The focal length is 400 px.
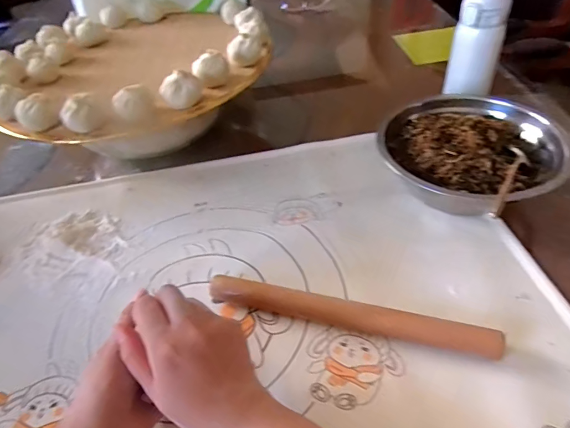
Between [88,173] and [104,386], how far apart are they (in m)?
0.47

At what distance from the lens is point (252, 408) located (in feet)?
0.91

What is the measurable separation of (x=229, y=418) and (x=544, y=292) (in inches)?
12.51

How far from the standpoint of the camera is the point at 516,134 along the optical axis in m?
0.51

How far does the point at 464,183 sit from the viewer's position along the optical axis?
0.43 metres

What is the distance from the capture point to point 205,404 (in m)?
0.27

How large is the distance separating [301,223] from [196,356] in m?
0.25

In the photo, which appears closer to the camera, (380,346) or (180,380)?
(180,380)

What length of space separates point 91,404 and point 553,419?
0.35 metres

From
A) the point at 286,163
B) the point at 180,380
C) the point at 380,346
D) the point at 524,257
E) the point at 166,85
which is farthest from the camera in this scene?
the point at 286,163

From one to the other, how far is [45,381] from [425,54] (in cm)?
75.1

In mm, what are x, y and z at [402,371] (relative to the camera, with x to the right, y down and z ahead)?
(104, 138, 349)

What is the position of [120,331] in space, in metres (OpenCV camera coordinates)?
(-0.121, 0.086, 0.291)

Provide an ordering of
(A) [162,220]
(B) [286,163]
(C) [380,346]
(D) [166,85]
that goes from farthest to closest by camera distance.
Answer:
(B) [286,163], (A) [162,220], (D) [166,85], (C) [380,346]

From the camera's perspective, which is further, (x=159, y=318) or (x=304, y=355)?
(x=304, y=355)

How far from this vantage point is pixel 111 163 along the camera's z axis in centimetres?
68.4

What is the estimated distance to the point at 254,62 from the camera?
1.726 ft

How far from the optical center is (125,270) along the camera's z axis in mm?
465

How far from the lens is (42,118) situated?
1.554ft

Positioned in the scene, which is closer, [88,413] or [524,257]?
[88,413]

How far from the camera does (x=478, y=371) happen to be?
0.34 meters

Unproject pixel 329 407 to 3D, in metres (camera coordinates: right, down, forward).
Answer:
(0.037, 0.163, 0.334)

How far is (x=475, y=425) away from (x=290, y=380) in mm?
151
